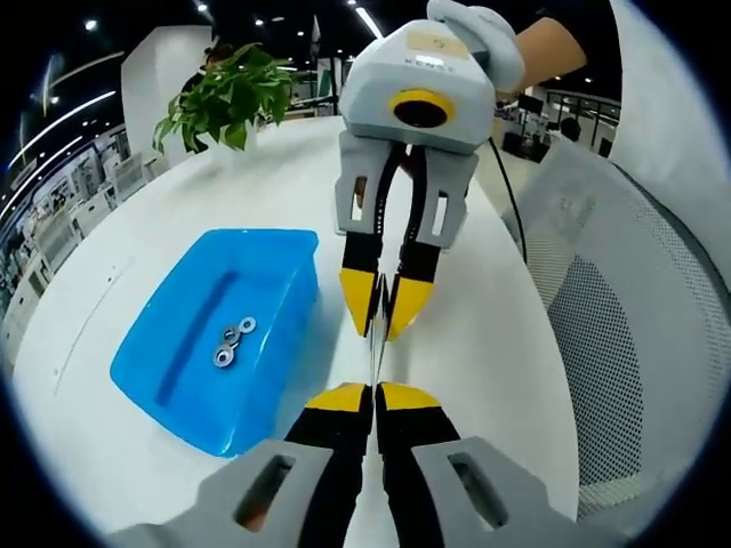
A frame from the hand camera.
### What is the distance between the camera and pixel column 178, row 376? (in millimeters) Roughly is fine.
133 millimetres

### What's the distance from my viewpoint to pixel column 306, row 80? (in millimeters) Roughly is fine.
4078 millimetres

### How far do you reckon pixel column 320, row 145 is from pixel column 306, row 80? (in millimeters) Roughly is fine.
5506 millimetres

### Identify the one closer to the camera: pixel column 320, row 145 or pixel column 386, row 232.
pixel column 386, row 232

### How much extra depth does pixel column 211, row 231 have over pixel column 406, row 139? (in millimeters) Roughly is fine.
71 millimetres

